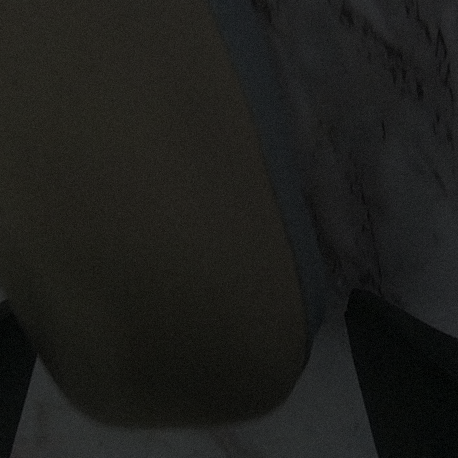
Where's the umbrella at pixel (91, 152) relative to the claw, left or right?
Left
